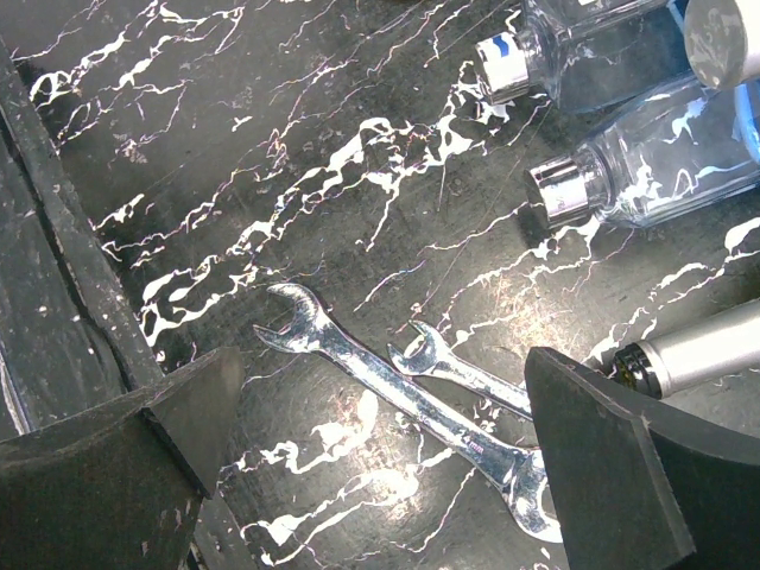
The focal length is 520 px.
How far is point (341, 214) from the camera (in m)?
0.34
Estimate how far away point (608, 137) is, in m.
0.24
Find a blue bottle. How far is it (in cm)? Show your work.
Pixel: (694, 143)
Edges: (689, 76), (733, 194)
Size in the image = √((733 - 689)² + (194 - 76)²) = 126 px
True size ≈ 5.8 cm
Distance = focal length × true size / size in the image = 520 × 5.8 / 126 = 23.9 cm
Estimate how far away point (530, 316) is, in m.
0.30
